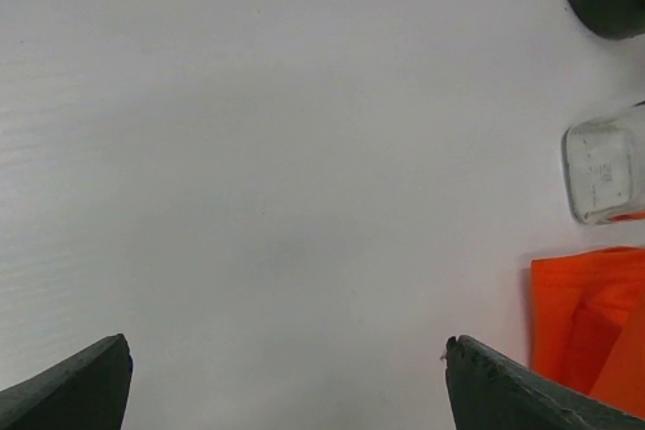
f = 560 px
Shifting the gripper to the camera's left: is that moving closer to the dark green bottle at pixel x=626, y=4?
1) yes
2) no
Answer: 2)
After exchanging the two side halves of this picture, would the right half contain the dark green bottle at pixel x=626, y=4?
1) no
2) yes
Answer: 1)
